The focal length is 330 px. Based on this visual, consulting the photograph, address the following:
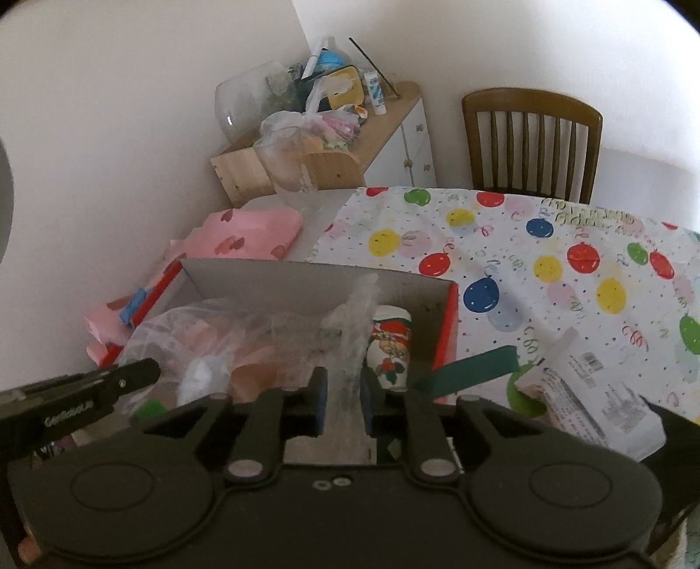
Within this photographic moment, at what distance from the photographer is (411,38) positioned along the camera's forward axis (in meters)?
0.751

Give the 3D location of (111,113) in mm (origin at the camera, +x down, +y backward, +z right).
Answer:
(-337, -405, -423)

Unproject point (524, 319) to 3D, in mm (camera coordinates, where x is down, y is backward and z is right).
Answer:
(20, -287, 177)

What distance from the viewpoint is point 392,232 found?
1.406ft

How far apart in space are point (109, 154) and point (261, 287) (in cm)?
44.7

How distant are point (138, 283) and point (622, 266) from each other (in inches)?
30.22

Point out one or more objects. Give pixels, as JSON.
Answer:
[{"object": "bubble-wrap strip", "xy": [350, 350]}]

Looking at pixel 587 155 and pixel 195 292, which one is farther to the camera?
pixel 587 155

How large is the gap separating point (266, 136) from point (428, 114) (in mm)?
721

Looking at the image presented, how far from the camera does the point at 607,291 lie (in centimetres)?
27.0

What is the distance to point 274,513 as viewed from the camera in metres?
0.045

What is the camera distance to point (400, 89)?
0.860 meters

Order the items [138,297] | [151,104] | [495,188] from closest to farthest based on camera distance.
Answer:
[138,297] → [151,104] → [495,188]

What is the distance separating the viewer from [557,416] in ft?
0.590

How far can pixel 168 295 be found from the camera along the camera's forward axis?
0.303m

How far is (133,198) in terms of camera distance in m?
0.496

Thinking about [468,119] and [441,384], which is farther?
[468,119]

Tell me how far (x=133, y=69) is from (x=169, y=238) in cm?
37.0
